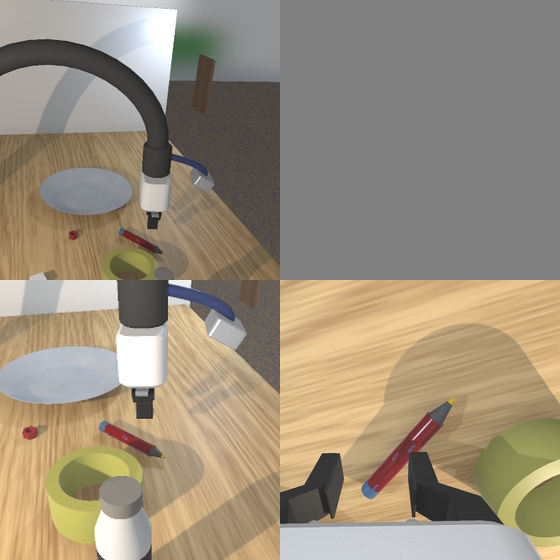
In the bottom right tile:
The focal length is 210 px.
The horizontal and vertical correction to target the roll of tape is 105 mm to the right and 12 mm down.
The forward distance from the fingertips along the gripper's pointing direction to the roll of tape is 9 mm.
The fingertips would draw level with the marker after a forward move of 35 mm.
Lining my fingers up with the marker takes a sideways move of 22 mm to the right.
